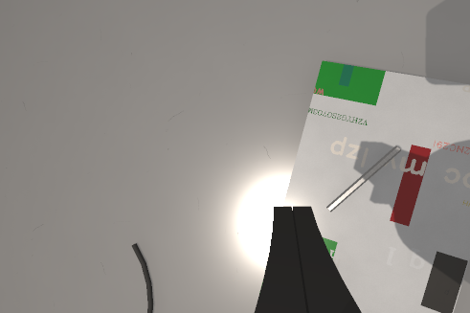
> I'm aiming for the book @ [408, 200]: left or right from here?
right
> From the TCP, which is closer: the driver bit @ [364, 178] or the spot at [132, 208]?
driver bit @ [364, 178]
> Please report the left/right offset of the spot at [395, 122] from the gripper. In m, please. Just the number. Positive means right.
0.090
